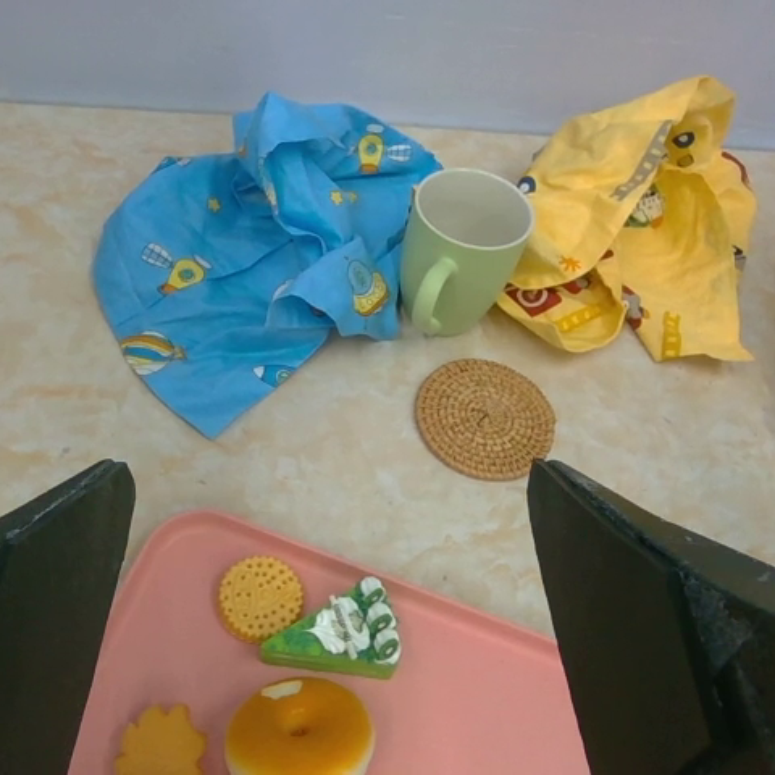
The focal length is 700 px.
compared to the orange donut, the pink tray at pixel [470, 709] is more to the right in this shot.
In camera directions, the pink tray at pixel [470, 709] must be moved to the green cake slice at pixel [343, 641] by 2.7 in to the left, 1.8 in up and 0.9 in back.
